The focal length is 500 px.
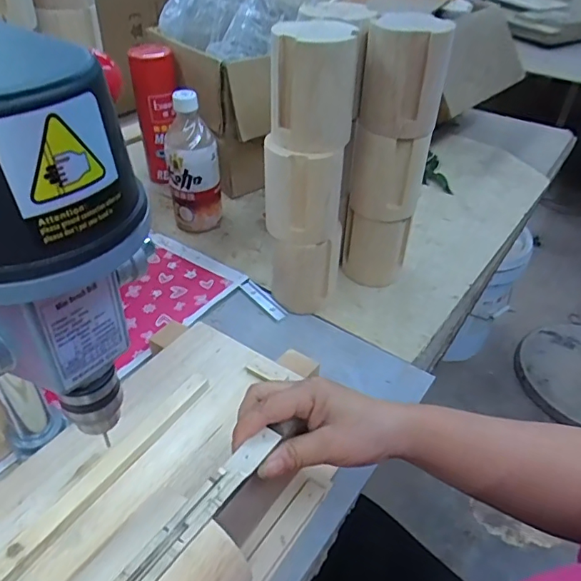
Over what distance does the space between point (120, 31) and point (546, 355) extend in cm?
136.2

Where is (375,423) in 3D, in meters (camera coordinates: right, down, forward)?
(0.057, 0.090, 0.338)

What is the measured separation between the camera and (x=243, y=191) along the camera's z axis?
78.5 centimetres

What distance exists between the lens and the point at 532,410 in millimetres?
1339

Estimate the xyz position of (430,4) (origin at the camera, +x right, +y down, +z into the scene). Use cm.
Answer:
(23.5, -48.1, 84.4)

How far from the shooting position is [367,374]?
52.5cm

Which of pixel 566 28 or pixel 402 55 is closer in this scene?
pixel 402 55

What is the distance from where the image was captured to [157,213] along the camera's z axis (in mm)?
753

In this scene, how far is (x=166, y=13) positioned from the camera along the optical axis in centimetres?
75.4

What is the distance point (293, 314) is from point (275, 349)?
5.2cm

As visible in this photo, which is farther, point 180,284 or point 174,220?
point 174,220

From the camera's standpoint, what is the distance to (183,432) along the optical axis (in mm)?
436

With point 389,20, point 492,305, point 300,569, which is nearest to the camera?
point 300,569

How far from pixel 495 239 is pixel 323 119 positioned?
39.9 centimetres

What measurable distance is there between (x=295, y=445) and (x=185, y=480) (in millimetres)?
122

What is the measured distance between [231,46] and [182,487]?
0.614 metres

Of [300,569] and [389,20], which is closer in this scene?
[300,569]

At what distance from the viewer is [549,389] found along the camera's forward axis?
1.362 meters

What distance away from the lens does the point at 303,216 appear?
1.685 feet

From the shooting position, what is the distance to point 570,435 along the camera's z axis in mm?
349

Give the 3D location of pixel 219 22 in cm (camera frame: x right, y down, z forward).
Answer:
(-11.3, -42.5, 79.6)

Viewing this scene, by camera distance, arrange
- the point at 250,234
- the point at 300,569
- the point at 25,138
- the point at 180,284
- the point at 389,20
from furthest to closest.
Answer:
the point at 250,234
the point at 180,284
the point at 389,20
the point at 300,569
the point at 25,138

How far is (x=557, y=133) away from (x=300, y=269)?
76.7cm
